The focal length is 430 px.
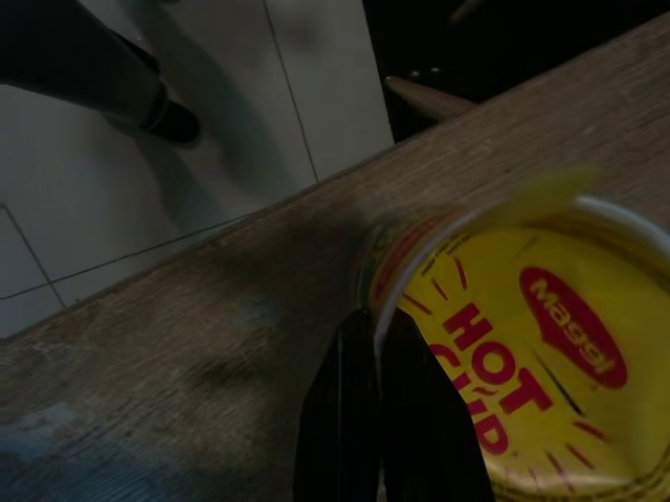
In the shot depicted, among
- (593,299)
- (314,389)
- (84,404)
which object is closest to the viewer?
(314,389)

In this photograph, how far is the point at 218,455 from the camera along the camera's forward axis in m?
0.209

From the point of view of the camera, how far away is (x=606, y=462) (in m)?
0.108

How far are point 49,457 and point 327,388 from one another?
0.189 meters

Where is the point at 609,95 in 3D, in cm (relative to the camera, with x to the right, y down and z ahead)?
(13.2, -7.3, 20.3)

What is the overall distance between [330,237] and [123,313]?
95 millimetres

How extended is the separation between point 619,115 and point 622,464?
0.170 m

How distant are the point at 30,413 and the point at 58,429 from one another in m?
0.013

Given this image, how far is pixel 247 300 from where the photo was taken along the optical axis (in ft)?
0.628

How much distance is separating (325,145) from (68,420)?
2.292ft

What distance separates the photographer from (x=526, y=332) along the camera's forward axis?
0.399ft

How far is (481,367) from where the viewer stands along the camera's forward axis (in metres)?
0.123

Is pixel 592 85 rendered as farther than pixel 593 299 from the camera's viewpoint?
Yes

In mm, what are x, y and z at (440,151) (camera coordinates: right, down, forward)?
(48, -43, 193)

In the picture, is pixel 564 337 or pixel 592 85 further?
pixel 592 85

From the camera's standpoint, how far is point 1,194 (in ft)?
2.408

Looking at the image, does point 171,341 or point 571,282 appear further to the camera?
point 171,341

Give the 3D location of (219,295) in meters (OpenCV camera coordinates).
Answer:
(-0.051, 0.022, 0.188)

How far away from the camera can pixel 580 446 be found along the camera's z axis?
11.2 cm

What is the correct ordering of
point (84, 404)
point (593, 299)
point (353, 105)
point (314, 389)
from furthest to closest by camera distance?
point (353, 105) → point (84, 404) → point (593, 299) → point (314, 389)

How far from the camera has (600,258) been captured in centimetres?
10.6

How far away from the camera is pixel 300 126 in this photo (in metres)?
0.811

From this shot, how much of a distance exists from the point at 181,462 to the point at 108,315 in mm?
84
